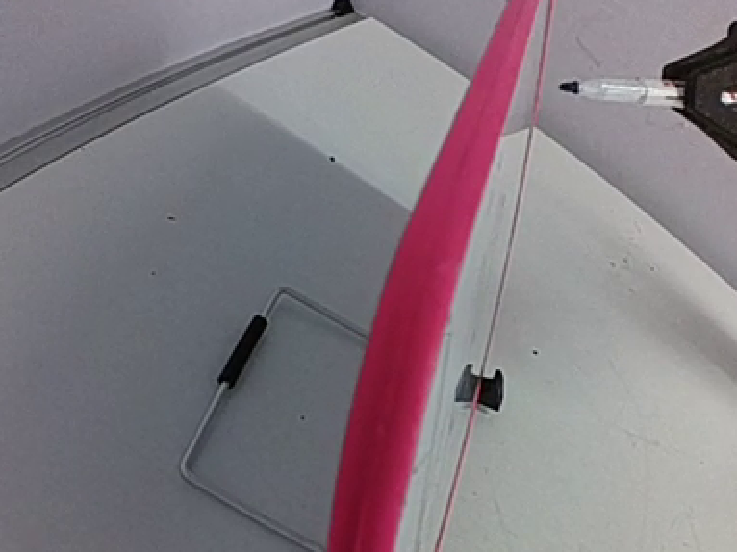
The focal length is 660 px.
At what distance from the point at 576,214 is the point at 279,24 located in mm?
407

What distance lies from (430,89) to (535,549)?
52.9 centimetres

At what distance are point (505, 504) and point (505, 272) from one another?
224 mm

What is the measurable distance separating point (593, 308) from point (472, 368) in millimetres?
176

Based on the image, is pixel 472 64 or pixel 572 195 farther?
pixel 472 64

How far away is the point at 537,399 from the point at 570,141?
1.415 ft

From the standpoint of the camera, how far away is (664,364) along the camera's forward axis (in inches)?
22.67

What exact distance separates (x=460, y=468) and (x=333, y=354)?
113mm

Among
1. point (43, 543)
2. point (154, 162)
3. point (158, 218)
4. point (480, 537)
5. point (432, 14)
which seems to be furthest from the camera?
point (432, 14)

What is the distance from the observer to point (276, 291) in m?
0.453

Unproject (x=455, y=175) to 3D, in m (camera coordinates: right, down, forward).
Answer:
(0.009, -0.011, 0.069)

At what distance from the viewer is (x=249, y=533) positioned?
33.2 cm

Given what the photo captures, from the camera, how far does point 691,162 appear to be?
2.413ft

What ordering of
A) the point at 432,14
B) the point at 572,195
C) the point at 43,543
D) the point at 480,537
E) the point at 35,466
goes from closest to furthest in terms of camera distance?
the point at 43,543, the point at 35,466, the point at 480,537, the point at 572,195, the point at 432,14

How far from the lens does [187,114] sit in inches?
21.52

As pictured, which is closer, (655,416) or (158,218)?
(158,218)

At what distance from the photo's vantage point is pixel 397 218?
556mm

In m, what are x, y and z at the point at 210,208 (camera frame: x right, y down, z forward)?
(-0.118, -0.052, 0.483)

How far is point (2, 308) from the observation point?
36.0 cm

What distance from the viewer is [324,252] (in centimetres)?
49.6

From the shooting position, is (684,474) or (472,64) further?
(472,64)

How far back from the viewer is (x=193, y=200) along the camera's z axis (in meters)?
0.481

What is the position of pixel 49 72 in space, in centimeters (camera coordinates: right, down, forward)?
(-25.0, -16.6, 46.1)
